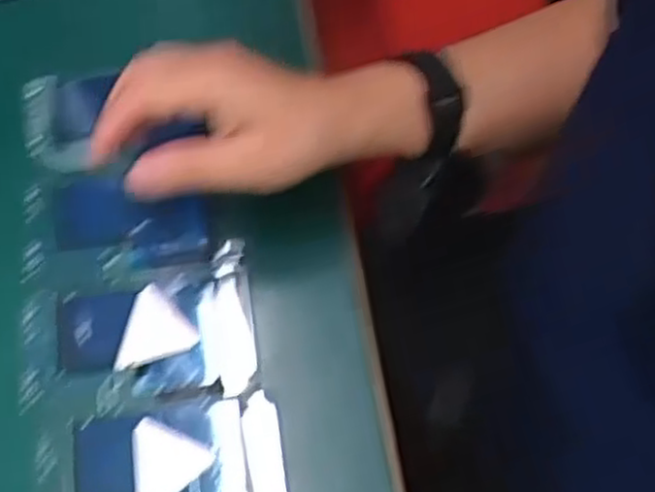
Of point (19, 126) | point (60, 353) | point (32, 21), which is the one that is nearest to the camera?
point (60, 353)

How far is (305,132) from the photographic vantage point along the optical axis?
1.244 ft

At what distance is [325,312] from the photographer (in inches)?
16.84

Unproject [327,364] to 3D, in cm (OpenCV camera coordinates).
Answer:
(0.0, 6.8, 42.6)

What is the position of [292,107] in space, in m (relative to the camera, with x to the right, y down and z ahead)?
(-0.018, -0.070, 0.377)

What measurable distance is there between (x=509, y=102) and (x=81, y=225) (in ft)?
0.852

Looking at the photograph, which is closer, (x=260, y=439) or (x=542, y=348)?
(x=260, y=439)

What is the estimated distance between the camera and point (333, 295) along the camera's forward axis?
1.406 feet

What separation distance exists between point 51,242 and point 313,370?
0.563 ft

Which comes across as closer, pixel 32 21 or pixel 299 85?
pixel 299 85

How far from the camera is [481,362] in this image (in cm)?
49.7

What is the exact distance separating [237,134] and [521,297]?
0.198 meters

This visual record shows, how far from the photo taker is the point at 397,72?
402 mm

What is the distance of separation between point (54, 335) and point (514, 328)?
26.9 centimetres

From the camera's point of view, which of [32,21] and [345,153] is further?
[32,21]

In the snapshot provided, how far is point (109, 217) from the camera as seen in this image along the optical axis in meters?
0.453

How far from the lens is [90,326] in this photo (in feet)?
1.381

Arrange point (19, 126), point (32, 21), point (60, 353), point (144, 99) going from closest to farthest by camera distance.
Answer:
point (144, 99)
point (60, 353)
point (32, 21)
point (19, 126)

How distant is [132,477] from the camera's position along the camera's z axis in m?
0.391

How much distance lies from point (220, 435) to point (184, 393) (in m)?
0.031

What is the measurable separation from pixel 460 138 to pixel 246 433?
0.658 feet

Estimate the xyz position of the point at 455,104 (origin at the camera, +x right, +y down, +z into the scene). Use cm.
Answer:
(7.0, -7.8, 41.1)

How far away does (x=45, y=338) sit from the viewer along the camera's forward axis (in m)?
0.417
